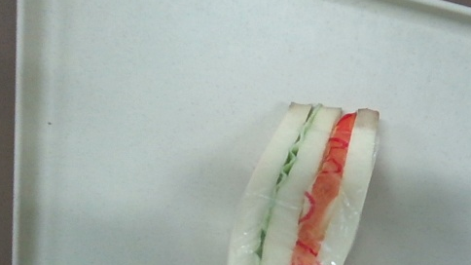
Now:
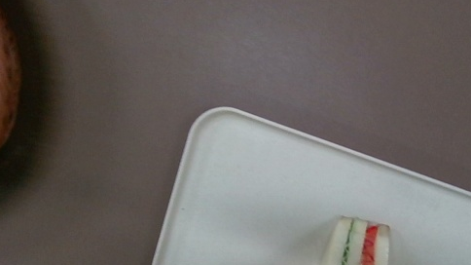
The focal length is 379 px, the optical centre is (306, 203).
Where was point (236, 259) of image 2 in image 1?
[151, 200]
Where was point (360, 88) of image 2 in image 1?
out of view
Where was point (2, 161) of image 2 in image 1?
out of view
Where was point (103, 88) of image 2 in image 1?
out of view
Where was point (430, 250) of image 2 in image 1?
out of view
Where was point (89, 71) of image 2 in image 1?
out of view
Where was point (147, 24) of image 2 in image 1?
out of view
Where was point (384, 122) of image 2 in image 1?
out of view
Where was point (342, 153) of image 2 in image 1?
out of view
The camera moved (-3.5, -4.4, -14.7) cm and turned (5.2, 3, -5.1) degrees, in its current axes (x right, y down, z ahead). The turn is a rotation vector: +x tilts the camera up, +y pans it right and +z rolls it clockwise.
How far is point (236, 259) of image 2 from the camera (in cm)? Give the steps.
Match in image 1: (151, 200)
Lens distortion: small
With the camera's turn undone = (151, 200) rotated by (-5.2, -3, 5.1) degrees = (126, 220)
Parallax in x = 126 − 236 = -110 px
Pixels from centre = 126 − 306 = -180 px
Depth = (focal length × move right − pixels from centre × move ahead) / parallax = (379 × (-3.5) − (-180) × (-14.7)) / (-110) = (-1326.5 − 2646) / (-110) = -3972.5 / (-110) = 36.1 cm
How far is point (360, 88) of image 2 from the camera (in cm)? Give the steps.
Match in image 1: out of view, so can't triangulate
Depth by eye ≈ 33.0 cm
